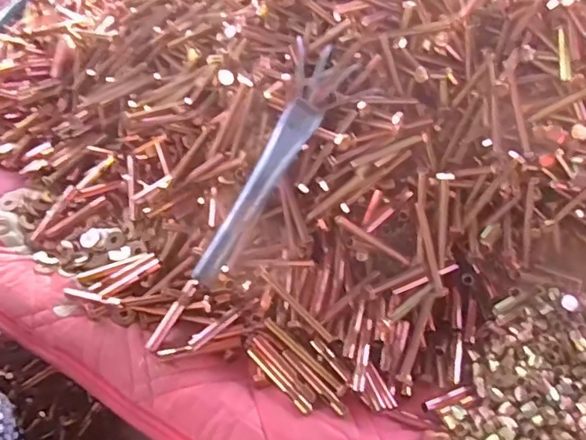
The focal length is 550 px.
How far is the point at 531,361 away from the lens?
551 mm

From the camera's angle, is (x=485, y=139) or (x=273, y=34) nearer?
(x=485, y=139)

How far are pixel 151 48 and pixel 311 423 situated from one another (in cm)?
57.3

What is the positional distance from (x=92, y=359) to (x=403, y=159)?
39.5 centimetres

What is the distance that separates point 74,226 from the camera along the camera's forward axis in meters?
0.704

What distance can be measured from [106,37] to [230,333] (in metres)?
0.505

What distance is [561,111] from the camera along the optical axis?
61.2cm

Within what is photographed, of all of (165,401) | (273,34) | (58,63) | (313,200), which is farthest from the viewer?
(58,63)

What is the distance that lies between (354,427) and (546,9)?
0.502m

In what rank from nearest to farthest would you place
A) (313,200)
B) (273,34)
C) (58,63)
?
(313,200), (273,34), (58,63)

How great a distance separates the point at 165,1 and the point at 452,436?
739mm

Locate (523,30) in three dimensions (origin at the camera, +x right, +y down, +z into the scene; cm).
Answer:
(26.7, -22.0, 63.7)

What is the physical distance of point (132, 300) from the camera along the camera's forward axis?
0.603 metres

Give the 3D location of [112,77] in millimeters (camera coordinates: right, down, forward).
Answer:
(-257, -202, 782)

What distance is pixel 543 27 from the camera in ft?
2.058

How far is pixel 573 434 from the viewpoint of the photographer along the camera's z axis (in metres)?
0.492

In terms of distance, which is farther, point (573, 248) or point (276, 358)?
point (573, 248)

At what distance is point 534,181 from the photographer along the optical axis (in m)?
0.614

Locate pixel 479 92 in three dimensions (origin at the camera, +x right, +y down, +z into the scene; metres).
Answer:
(0.212, -0.145, 0.622)

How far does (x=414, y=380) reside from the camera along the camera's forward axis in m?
0.560

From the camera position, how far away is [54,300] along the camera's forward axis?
2.057 feet

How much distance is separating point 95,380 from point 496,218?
0.469 m

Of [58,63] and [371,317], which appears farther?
[58,63]
